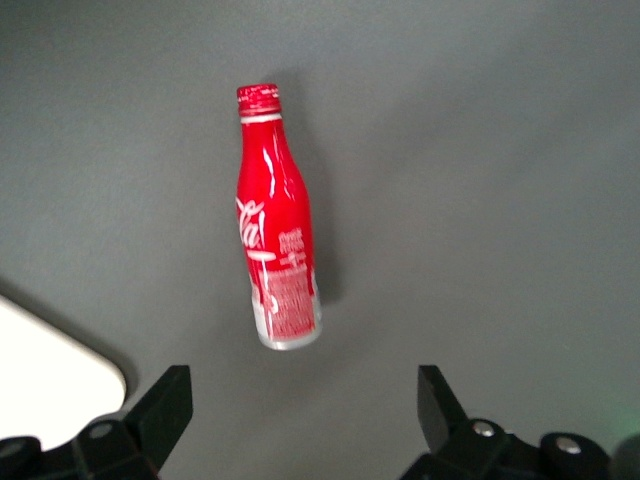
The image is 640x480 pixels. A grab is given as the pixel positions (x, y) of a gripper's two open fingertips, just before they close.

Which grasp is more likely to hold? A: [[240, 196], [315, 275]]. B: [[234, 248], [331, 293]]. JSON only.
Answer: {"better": "B", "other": "too_narrow"}

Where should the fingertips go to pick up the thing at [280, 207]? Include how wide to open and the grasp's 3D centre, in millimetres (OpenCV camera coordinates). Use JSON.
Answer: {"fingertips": [[228, 225], [325, 214]], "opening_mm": 69, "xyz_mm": [-34, -14, 274]}

